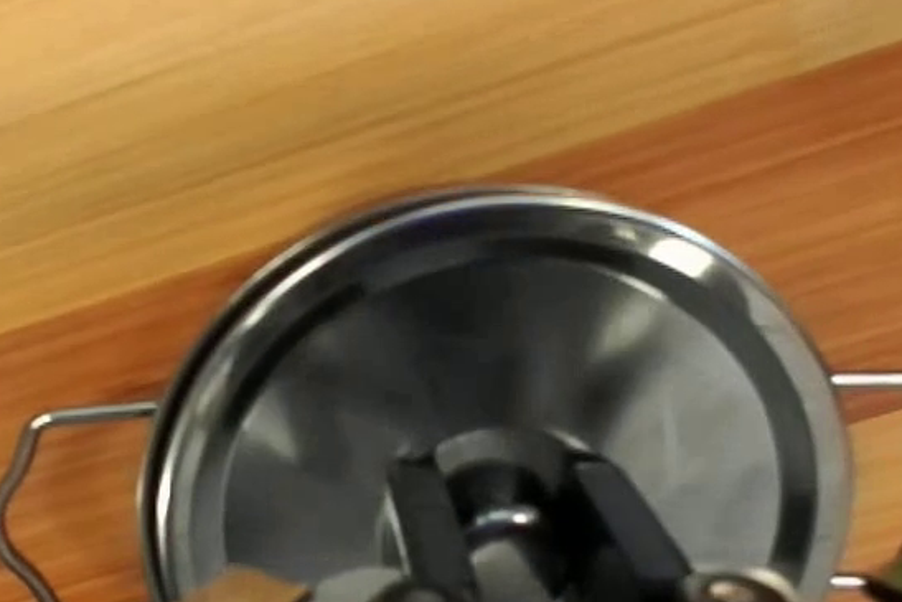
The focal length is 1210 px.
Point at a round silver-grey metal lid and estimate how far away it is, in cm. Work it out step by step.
Pixel: (520, 307)
Edges: (166, 398), (832, 391)
Size in the image = sqrt((832 - 166)**2 + (398 - 391)**2) = 666 px
Actual size ~ 10.0 cm
Depth = focal length * actual size / size in the image = 1210 * 10.0 / 666 = 18.2 cm
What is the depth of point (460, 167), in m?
0.187
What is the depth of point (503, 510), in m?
0.169
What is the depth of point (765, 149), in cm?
18.7
